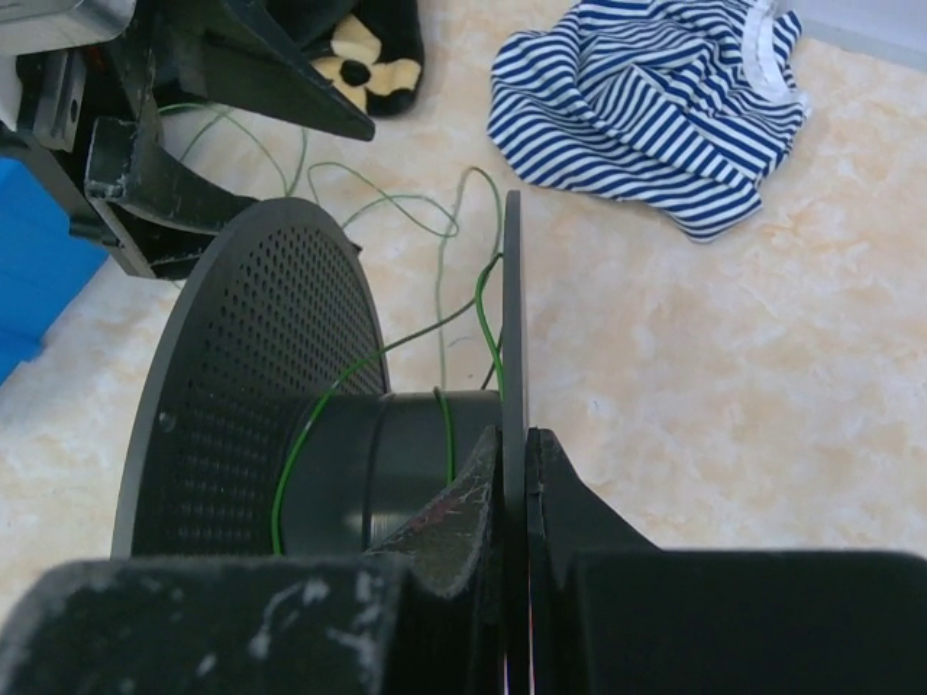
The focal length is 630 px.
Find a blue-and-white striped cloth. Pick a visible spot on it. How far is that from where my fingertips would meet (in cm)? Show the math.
Where the fingertips would meet: pixel (525, 438), depth ≈ 14.9 cm
Blue-and-white striped cloth: pixel (652, 102), depth ≈ 43.8 cm
Forward = object depth − fingertip depth = 43.8 − 14.9 = 28.9 cm
Right of the fingertips ≈ 8.1 cm
Down from the fingertips ≈ -19.6 cm
Distance = √(forward² + right² + down²) = √(28.9² + 8.1² + (-19.6)²) = 35.8 cm
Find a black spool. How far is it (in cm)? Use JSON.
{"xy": [399, 466], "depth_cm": 16.4}
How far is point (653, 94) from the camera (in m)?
0.437
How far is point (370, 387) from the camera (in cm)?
21.6
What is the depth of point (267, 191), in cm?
49.5
